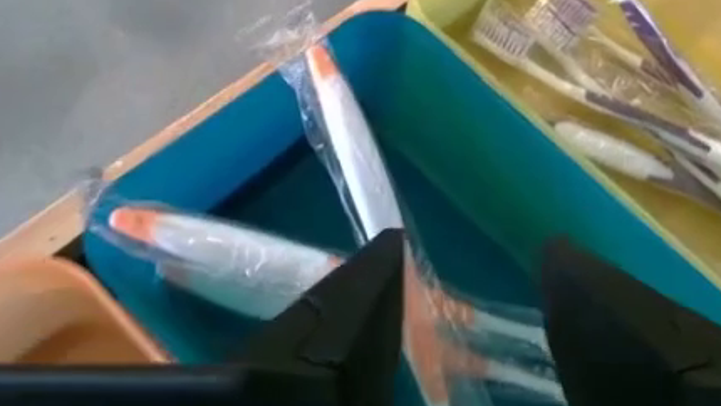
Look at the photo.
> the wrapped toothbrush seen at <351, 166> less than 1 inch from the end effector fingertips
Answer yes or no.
No.
